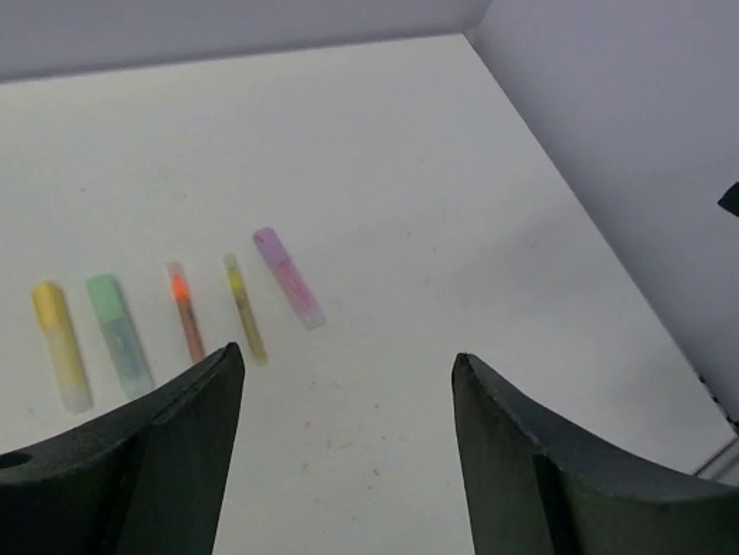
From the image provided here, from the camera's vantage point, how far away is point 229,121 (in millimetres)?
652

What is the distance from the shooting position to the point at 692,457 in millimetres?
661

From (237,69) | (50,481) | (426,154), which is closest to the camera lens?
(50,481)

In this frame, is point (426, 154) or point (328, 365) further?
point (426, 154)

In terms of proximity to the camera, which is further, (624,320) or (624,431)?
(624,320)

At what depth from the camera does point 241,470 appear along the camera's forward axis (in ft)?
1.58

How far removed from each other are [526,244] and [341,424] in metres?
0.35

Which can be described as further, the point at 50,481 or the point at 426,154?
the point at 426,154

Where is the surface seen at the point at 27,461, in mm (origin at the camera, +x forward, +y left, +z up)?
(79, 49, -27)

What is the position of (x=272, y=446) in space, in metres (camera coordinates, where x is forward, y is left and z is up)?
(0.501, 0.088, -0.153)

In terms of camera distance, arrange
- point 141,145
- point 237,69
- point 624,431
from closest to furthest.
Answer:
1. point 141,145
2. point 624,431
3. point 237,69

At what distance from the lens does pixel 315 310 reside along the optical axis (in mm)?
578

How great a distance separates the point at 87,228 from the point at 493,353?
1.452 feet

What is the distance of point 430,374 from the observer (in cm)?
59.0

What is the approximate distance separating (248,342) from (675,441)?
0.52 m

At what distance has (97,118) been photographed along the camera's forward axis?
1.947 feet

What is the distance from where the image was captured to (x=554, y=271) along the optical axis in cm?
72.1

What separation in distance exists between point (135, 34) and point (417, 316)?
43.4 cm

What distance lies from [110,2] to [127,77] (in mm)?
85

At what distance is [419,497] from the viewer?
52.6 cm

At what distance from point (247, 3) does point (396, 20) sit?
9.39 inches

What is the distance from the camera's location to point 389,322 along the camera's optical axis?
0.60 metres

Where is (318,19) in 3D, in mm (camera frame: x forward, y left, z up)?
(721, 65, 330)
